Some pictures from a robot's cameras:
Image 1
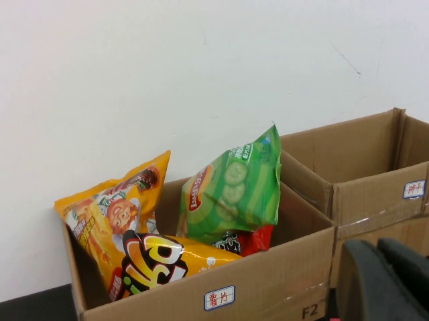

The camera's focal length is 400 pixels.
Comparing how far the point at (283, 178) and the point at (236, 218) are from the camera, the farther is the point at (283, 178).
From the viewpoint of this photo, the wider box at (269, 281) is 479 millimetres away.
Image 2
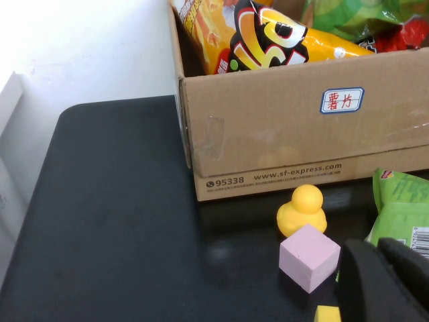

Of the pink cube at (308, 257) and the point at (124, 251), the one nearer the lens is the pink cube at (308, 257).
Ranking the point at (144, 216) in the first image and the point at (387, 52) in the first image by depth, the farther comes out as the point at (387, 52) in the first image.
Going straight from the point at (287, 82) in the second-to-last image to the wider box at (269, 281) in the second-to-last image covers 329 millimetres.
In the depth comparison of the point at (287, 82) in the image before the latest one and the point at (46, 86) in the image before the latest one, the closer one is the point at (46, 86) in the image before the latest one.
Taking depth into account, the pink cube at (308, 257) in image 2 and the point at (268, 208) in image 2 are 94 millimetres apart.
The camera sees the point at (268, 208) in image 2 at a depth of 433 millimetres.
